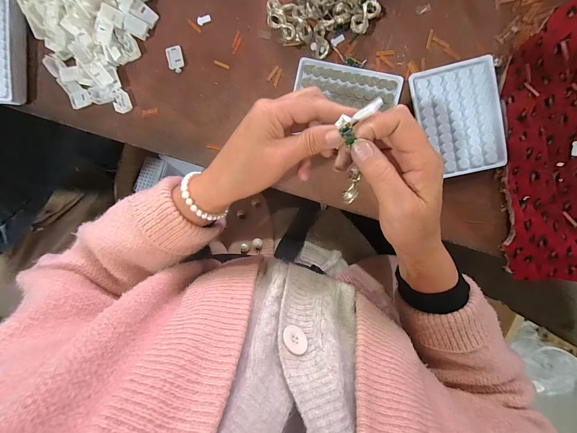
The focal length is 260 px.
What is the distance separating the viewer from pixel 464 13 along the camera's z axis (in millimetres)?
318

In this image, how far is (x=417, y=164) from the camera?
198 mm

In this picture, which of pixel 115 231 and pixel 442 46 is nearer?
pixel 115 231

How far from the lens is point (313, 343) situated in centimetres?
23.1

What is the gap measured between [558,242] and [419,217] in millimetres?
255

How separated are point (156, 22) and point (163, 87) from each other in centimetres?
8.5

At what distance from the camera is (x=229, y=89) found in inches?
13.59

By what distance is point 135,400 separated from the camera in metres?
0.159

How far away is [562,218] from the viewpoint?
1.043 feet

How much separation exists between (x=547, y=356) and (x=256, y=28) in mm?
1443

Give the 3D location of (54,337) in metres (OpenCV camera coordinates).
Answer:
(-0.200, 0.103, 0.222)

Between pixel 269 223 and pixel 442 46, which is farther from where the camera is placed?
pixel 269 223

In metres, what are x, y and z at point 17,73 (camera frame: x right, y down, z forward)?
(-0.370, -0.195, 0.354)

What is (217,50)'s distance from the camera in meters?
0.342

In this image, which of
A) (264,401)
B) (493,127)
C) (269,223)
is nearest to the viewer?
(264,401)

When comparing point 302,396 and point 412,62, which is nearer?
point 302,396

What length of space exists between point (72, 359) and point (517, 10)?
0.549 meters

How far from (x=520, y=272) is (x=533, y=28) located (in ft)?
0.965

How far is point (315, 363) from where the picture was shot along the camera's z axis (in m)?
0.216

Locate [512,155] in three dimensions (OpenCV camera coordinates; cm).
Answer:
(27.0, -7.4, 31.3)

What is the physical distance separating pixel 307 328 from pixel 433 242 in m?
0.137

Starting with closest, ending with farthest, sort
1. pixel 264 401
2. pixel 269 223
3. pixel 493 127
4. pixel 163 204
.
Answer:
pixel 264 401 → pixel 163 204 → pixel 493 127 → pixel 269 223

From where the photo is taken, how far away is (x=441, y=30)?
32.1 cm
